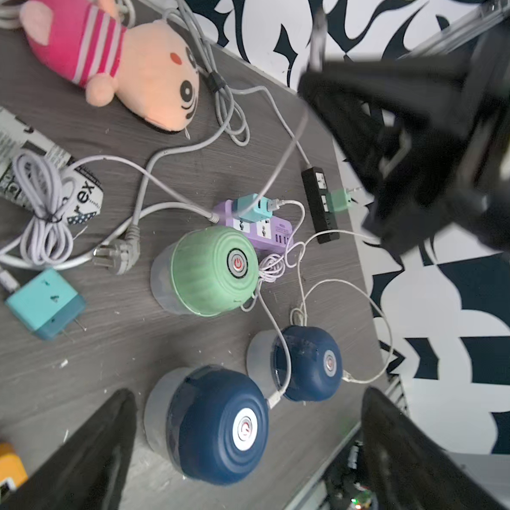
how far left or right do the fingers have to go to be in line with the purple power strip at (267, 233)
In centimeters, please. 4.1 cm right.
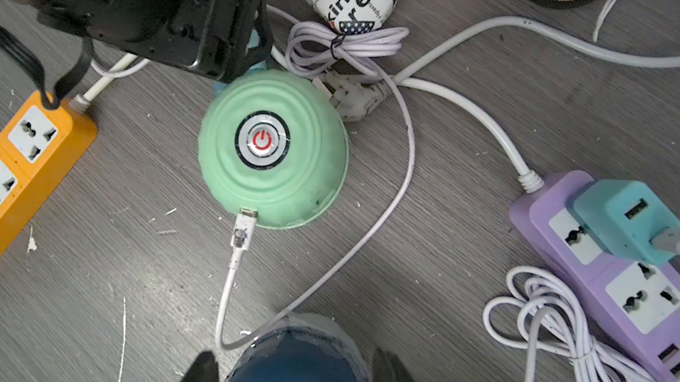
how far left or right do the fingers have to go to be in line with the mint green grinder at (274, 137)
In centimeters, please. 1.6 cm left.
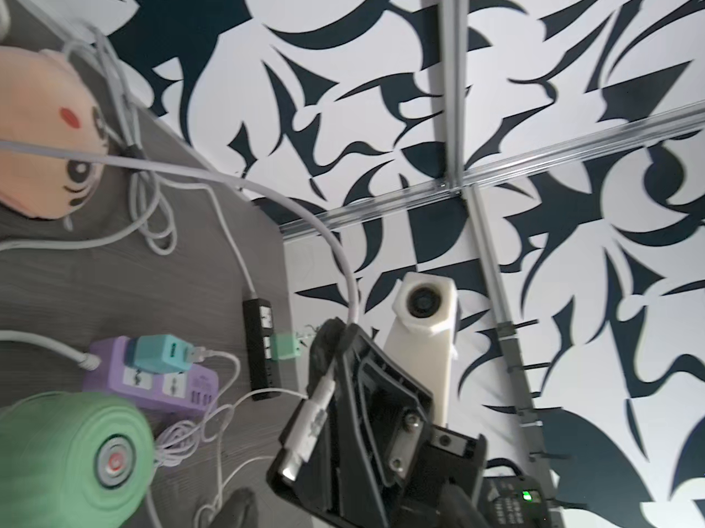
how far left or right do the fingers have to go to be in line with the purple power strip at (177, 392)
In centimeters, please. 17.8 cm left.
